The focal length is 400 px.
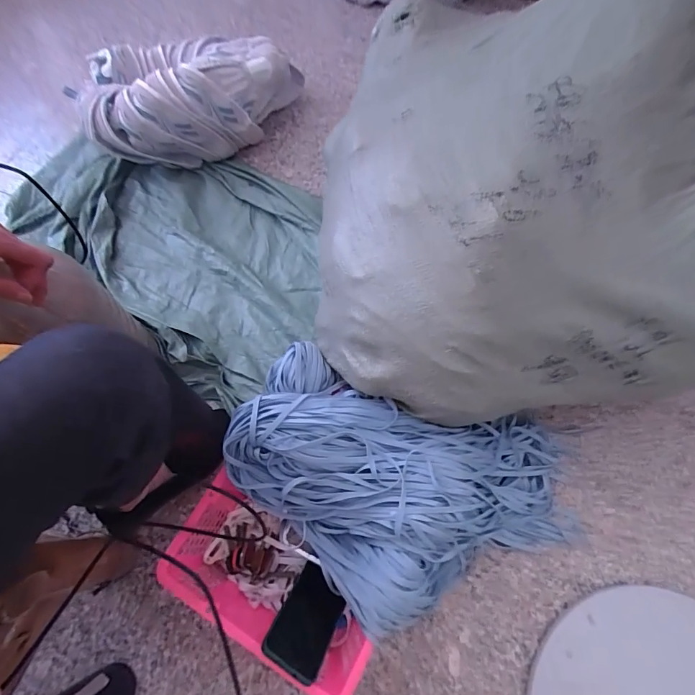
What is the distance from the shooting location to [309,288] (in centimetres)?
81.0

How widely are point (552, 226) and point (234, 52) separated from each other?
2.416 ft

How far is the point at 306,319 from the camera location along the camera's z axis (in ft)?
2.463

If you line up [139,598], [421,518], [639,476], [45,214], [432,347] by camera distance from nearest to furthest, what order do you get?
[432,347]
[421,518]
[139,598]
[639,476]
[45,214]

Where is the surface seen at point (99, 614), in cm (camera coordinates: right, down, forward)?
(-38.2, 41.1, 62.2)

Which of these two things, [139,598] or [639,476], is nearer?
[139,598]

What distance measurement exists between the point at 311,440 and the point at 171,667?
410mm

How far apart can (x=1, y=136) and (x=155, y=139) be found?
1.515 feet

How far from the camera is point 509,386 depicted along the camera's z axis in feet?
1.673

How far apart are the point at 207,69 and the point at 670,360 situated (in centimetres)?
90.6

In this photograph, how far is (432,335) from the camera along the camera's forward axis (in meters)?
0.469

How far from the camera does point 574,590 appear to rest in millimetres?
623

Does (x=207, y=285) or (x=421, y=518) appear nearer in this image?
(x=421, y=518)

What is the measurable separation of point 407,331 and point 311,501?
10.72 inches

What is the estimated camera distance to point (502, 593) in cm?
62.6

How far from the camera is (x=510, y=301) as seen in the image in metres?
0.449

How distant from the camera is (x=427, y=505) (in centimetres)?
53.2

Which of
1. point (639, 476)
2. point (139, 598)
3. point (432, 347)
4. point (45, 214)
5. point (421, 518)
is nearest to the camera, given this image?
point (432, 347)

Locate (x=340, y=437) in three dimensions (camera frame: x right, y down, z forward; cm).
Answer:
(-0.9, 12.2, 54.5)

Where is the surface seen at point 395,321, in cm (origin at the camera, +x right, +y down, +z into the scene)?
(5.7, -3.1, 48.3)

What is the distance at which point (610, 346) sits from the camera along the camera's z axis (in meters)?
0.484

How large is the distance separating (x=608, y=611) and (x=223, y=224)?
949mm

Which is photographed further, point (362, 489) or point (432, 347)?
point (362, 489)
